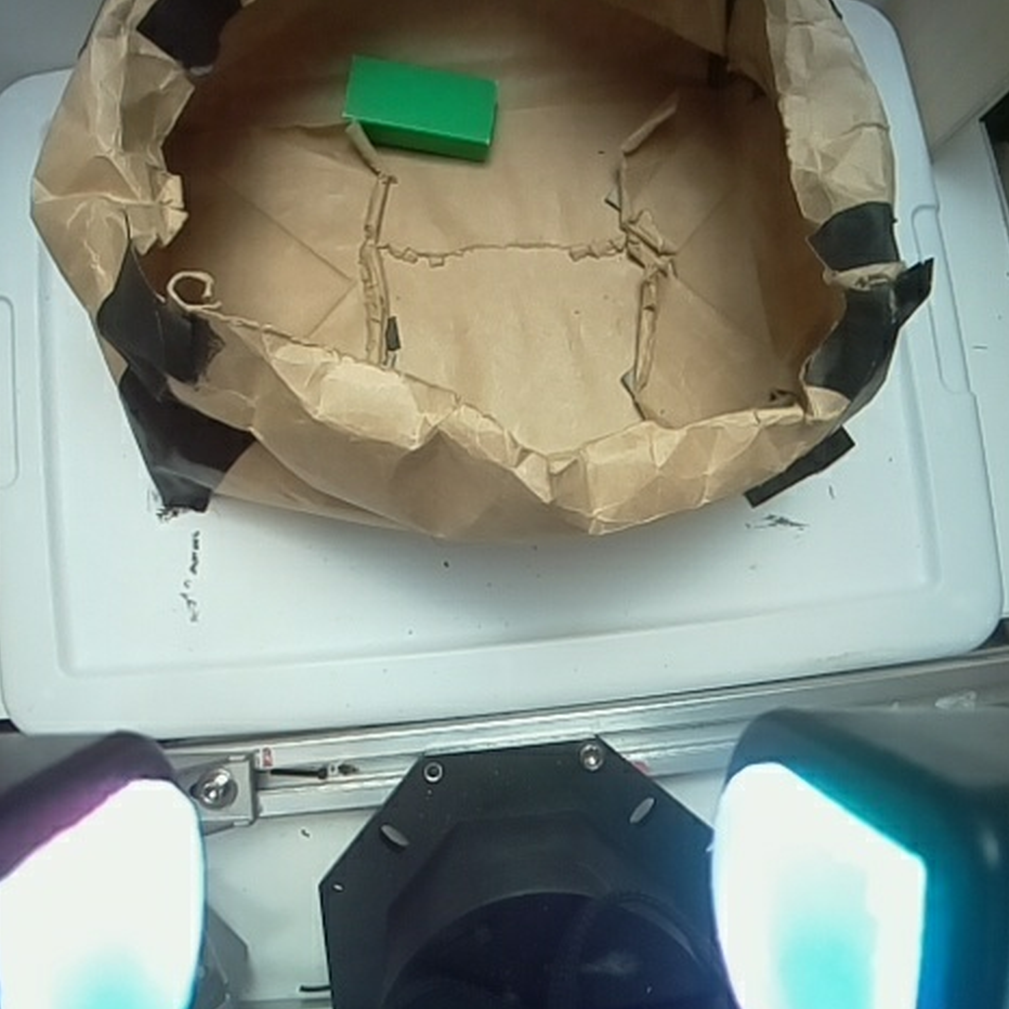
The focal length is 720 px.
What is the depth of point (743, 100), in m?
0.282
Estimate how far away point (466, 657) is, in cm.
28.3
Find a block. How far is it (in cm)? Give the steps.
Pixel: (423, 102)
Edges: (344, 95), (493, 123)
Apparent size = √((493 − 344)² + (123 − 95)²) = 152 px
Physical size ≈ 6.2 cm
Distance = focal length × physical size / apparent size = 720 × 6.2 / 152 = 29.4 cm
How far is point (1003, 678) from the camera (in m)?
0.276
